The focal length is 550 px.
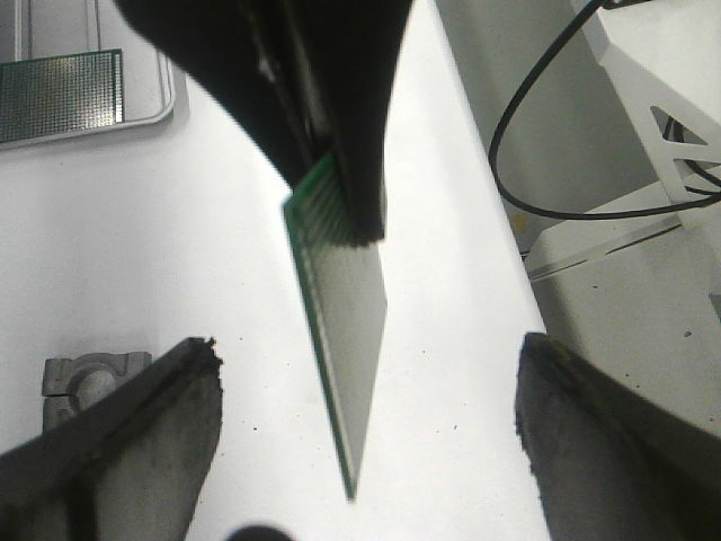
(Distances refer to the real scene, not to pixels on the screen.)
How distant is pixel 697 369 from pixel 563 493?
0.538 metres

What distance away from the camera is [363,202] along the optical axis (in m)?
0.119

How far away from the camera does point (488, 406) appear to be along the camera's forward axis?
291 mm

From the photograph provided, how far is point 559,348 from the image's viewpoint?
0.107 metres

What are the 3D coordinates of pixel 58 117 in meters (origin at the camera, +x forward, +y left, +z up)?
(0.339, 0.185, 0.078)

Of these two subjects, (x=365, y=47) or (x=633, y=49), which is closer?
(x=365, y=47)

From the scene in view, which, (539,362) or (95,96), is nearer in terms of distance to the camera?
(539,362)

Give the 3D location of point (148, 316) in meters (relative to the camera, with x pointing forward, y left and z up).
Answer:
(0.304, 0.117, -0.039)

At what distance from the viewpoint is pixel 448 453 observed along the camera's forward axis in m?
0.283

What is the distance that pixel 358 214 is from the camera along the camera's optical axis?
0.400ft

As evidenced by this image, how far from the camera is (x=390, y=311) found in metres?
0.306

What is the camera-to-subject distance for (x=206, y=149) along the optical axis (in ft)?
1.108

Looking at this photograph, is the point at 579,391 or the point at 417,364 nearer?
the point at 579,391

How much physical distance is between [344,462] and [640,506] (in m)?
0.048

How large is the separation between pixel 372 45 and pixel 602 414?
0.224 feet

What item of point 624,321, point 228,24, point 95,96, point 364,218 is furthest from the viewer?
point 624,321

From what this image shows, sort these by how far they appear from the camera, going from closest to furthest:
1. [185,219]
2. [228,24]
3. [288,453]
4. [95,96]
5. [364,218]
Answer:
[228,24], [364,218], [288,453], [185,219], [95,96]

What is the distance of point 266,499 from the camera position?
27.5 centimetres

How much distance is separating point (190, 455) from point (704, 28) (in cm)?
41.7

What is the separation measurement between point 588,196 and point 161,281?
101.9cm

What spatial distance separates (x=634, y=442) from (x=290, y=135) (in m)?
0.075

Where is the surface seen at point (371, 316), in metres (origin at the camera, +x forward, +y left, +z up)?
(0.141, -0.002, -0.018)

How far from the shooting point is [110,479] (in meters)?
0.071
